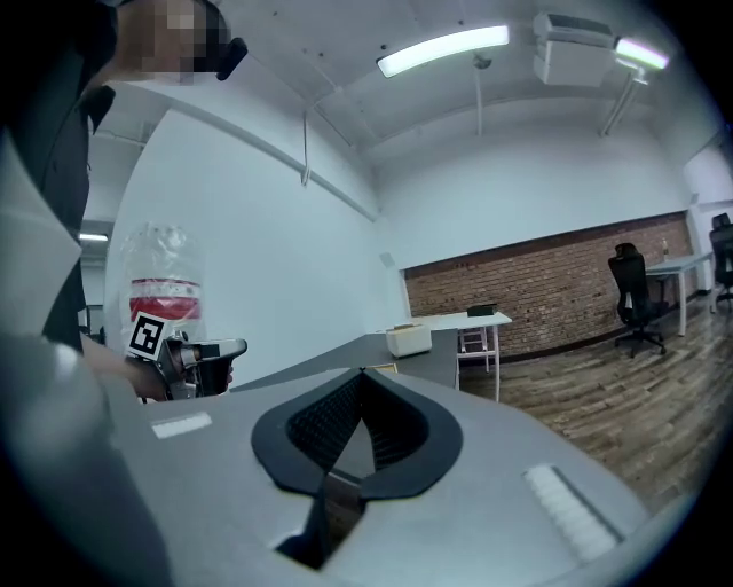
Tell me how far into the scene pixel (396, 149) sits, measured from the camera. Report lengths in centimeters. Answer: 195.0
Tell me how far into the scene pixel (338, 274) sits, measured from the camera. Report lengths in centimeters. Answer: 130.9
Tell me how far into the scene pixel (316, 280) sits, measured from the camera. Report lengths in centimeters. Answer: 109.9
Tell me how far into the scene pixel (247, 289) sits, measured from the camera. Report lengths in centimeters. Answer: 70.0
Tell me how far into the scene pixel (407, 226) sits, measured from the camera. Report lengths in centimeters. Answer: 210.0
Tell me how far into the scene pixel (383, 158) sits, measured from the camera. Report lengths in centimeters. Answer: 211.0
